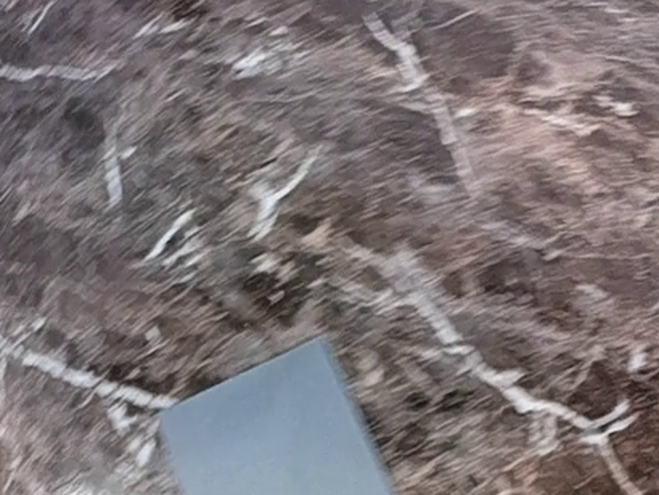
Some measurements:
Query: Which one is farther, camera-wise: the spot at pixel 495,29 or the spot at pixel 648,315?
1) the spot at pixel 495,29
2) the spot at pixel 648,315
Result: 1
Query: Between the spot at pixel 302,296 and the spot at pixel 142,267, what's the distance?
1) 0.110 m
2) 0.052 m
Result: 1
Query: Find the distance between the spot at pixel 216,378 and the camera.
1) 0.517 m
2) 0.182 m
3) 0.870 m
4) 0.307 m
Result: 4
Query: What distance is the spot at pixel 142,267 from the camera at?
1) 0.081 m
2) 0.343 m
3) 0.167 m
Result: 2
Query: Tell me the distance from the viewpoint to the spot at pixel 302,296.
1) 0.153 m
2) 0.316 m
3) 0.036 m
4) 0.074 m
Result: 2
